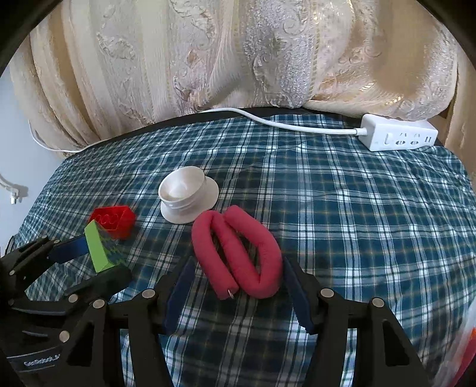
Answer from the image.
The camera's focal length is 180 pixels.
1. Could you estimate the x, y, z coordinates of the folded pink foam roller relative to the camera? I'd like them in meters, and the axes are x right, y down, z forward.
(-0.001, 0.026, 0.126)
